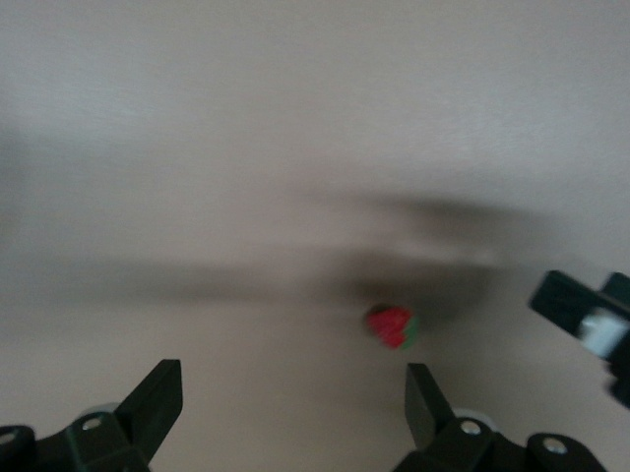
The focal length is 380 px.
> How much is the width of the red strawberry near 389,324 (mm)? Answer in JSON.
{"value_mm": 29}
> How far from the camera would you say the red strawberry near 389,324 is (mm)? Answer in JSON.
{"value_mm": 291}
